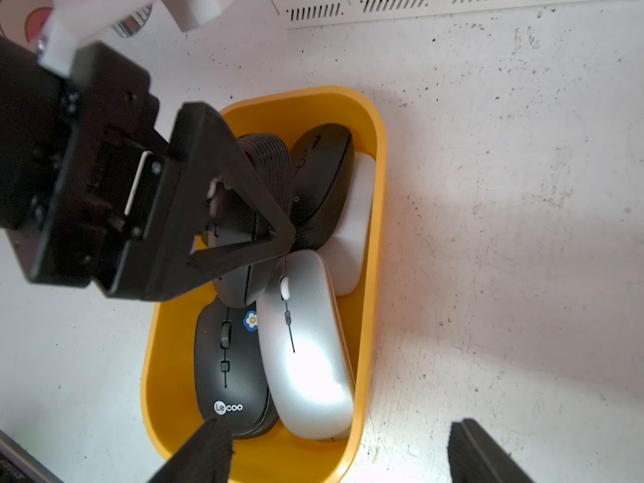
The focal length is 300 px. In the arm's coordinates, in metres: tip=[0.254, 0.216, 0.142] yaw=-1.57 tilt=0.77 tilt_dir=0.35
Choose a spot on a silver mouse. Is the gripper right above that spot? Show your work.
Silver mouse: at (303, 359)
Where the gripper would land: (408, 388)
Gap right in the image ≈ -0.053 m
Gap up in the image ≈ 0.019 m
Image right, in the arm's axes = (cos(yaw), sin(yaw)) = (cos(-1.57), sin(-1.57)) = (0.001, -1.000)
Image up, in the arm's axes = (-sin(yaw), cos(yaw)) = (1.000, 0.001)
Move = gap right · image right + gap up · image up = -0.053 · (0.001, -1.000) + 0.019 · (1.000, 0.001) = (0.019, 0.053) m
Target = tip + move = (0.254, 0.216) + (0.019, 0.053) = (0.273, 0.269) m
Length of the move = √(0.019² + 0.053²) = 0.056 m
Lined up (within 0.02 m)? 0.056 ≥ 0.02, so no
